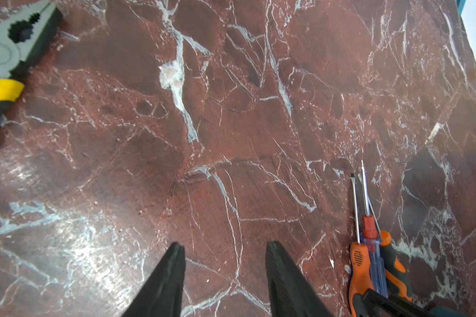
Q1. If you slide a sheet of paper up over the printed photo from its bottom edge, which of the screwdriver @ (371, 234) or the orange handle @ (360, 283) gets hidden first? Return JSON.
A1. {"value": "the orange handle"}

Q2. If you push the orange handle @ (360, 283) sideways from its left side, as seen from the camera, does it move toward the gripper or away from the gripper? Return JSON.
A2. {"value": "away from the gripper"}

